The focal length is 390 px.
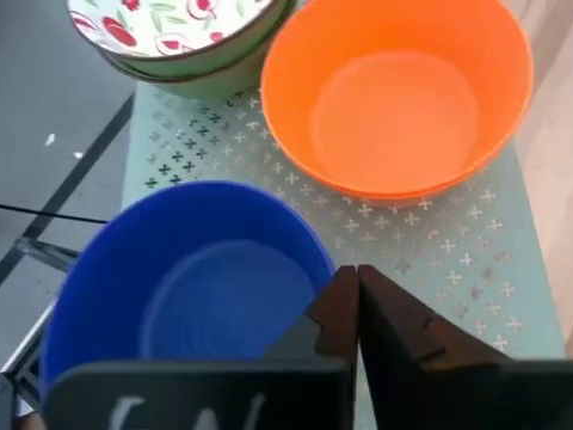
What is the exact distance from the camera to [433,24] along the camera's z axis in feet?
0.634

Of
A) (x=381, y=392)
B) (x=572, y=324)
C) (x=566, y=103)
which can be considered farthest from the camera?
(x=566, y=103)

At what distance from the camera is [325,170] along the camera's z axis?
21.5 cm

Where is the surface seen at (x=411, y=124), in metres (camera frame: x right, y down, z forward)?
(0.070, -0.050, 0.211)

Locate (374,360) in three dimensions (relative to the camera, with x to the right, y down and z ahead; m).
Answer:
(0.019, 0.031, 0.081)

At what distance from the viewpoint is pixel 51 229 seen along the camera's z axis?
57.51 inches

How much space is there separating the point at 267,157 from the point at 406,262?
10.5 cm

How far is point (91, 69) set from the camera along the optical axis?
5.520 feet

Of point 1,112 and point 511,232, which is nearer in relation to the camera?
point 511,232

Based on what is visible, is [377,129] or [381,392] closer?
[381,392]

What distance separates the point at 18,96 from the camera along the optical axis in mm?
1735

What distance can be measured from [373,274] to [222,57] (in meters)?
0.159

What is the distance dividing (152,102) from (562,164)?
35.2 centimetres

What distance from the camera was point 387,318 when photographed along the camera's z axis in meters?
0.071

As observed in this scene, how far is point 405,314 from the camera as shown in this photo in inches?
2.83

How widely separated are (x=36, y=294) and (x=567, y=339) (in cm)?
155.0

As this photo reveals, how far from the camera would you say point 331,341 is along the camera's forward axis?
64 mm
